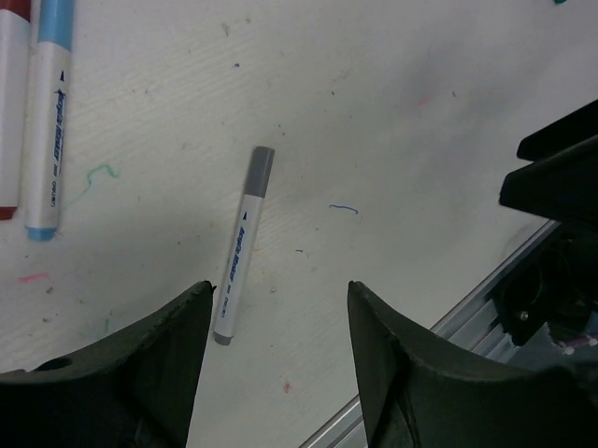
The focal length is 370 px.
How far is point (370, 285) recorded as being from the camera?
0.901ft

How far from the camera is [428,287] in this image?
302 millimetres

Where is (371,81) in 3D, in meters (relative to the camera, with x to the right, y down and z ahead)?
(0.047, -0.102, 0.254)

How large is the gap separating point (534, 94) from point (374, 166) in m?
0.19

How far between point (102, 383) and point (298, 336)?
7.89 inches

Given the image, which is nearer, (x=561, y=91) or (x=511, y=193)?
(x=511, y=193)

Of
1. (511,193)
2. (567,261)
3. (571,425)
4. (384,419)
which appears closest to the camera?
(571,425)

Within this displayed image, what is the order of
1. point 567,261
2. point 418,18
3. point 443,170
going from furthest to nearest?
point 567,261, point 443,170, point 418,18

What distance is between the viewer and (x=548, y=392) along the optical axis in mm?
37

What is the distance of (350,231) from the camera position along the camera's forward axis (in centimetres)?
26.1

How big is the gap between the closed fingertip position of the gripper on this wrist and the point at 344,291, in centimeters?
12.4

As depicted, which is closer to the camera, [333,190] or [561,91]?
[333,190]

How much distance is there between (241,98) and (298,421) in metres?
0.22

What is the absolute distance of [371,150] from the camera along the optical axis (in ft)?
0.86

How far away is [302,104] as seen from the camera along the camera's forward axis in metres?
0.23

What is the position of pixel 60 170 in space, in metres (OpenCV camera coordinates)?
(-0.123, -0.028, 0.181)

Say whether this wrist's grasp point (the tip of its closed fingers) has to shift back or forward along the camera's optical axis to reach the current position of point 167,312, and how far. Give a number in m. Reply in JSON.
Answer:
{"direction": "back", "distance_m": 0.043}

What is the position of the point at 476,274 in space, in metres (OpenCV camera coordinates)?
(0.154, 0.043, 0.327)

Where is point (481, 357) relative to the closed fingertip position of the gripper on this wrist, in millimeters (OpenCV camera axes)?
(45, 3, -73)

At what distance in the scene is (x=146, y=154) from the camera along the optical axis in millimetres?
197

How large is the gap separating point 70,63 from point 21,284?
0.368 ft

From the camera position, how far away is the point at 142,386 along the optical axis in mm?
76

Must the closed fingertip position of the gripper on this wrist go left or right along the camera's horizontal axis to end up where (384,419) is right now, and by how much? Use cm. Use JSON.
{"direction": "right", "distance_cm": 2.8}

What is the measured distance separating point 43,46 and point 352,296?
18.3 cm

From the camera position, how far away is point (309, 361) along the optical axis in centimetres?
25.9

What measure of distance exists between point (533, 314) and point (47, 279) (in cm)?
39.6

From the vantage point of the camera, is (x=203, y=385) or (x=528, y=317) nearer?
(x=203, y=385)
